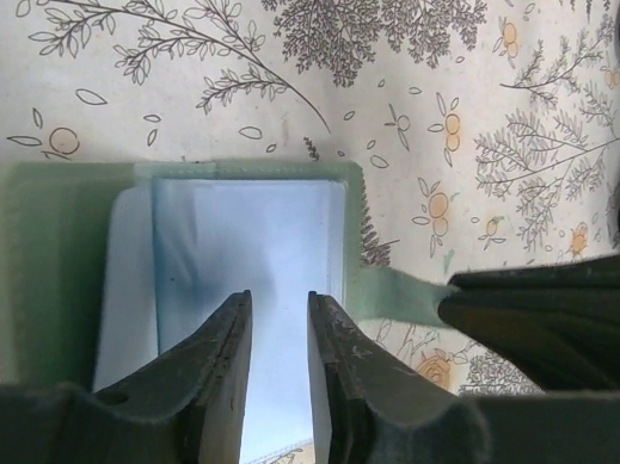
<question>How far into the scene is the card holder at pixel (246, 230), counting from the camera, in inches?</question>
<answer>~6.3 in</answer>
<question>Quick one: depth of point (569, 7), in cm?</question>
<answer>~28.3 cm</answer>
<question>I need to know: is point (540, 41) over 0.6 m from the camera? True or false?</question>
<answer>false</answer>
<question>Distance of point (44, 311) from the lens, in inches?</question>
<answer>~5.3 in</answer>
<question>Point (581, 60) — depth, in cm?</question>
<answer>~29.5 cm</answer>
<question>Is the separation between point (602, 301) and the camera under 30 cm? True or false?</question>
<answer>true</answer>
